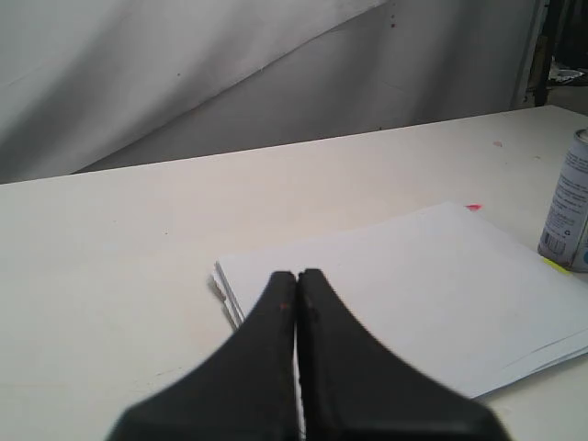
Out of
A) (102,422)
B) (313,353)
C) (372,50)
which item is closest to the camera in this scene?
(313,353)

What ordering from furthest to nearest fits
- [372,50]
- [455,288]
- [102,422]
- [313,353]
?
[372,50] → [455,288] → [102,422] → [313,353]

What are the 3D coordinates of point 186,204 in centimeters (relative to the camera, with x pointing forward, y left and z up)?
(56.7, 13.3, -0.5)

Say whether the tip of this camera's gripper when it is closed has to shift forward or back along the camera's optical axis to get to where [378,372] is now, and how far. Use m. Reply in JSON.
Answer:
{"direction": "back", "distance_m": 0.050}

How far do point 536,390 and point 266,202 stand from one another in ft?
1.134

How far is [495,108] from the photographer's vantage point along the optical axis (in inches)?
47.47

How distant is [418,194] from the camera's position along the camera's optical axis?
0.591 m

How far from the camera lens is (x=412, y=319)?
393mm

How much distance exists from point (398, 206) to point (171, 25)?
49.7cm

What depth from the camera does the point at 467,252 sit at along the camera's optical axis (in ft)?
1.570

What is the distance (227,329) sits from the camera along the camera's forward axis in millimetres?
381

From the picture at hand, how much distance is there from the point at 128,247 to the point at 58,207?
144 millimetres

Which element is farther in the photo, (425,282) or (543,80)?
(543,80)

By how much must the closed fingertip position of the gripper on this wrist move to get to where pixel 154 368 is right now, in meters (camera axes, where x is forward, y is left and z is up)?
(0.227, 0.106, -0.096)

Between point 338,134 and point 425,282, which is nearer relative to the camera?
point 425,282

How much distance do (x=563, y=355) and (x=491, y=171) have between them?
341mm

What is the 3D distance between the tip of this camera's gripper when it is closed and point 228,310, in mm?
293

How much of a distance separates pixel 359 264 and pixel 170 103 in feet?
1.711

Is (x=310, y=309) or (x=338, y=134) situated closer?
(x=310, y=309)

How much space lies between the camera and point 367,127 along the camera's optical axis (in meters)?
1.058

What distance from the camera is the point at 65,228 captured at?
0.520 m

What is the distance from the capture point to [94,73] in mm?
738

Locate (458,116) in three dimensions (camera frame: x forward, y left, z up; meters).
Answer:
(1.159, -0.424, 0.214)

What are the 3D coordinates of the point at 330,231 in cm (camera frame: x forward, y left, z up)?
(51.6, -4.3, -3.5)

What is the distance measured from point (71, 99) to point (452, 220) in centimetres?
60.8

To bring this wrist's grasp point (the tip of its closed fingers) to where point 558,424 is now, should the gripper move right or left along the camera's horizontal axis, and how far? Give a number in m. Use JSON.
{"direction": "right", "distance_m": 0.177}

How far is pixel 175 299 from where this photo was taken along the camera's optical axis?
1.355 feet
